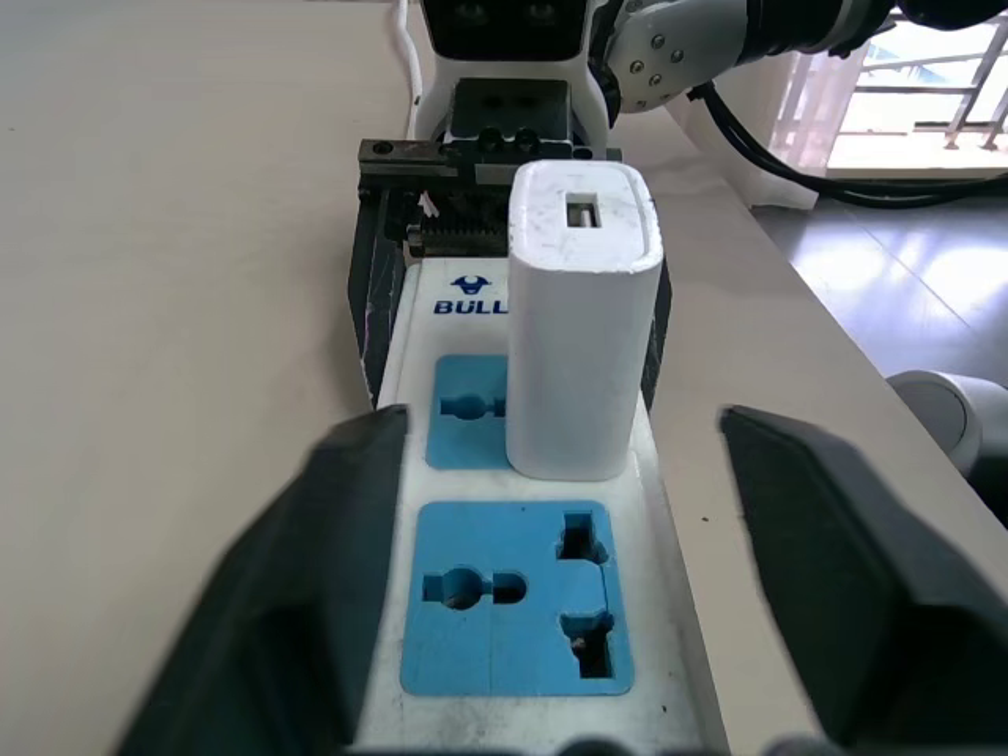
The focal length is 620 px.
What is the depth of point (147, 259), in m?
0.246
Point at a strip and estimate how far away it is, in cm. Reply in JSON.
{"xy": [528, 629], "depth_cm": 10.0}
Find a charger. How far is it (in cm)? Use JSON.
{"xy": [578, 323], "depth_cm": 10.0}
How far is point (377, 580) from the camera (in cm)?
9.1
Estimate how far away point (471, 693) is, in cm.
9.3
